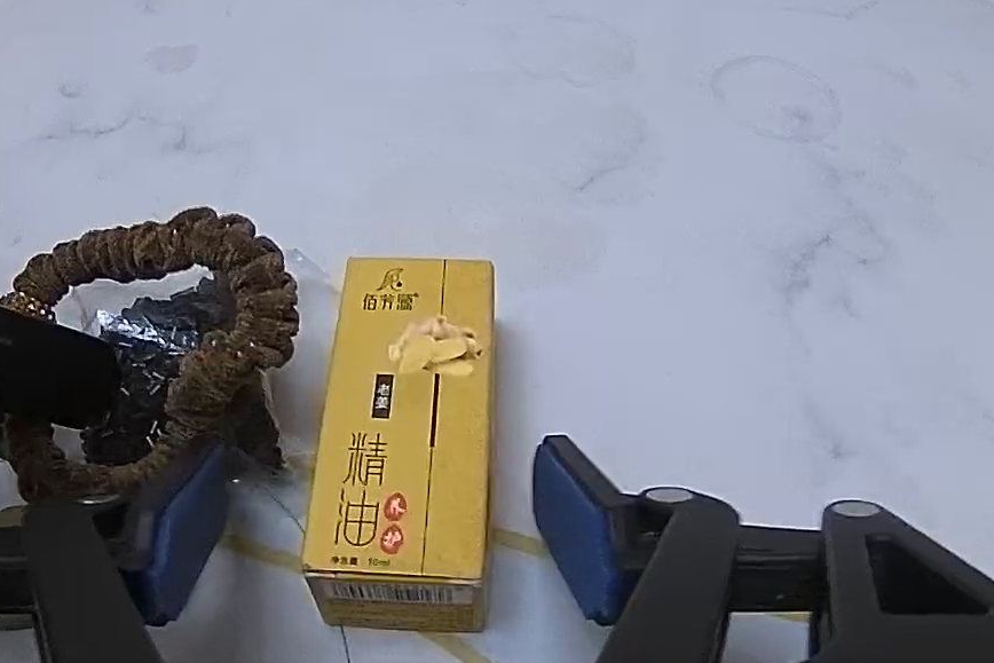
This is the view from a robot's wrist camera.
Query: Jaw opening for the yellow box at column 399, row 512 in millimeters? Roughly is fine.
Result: Close to 30mm.
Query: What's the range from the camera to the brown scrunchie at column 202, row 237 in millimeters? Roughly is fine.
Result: 148mm, roughly.
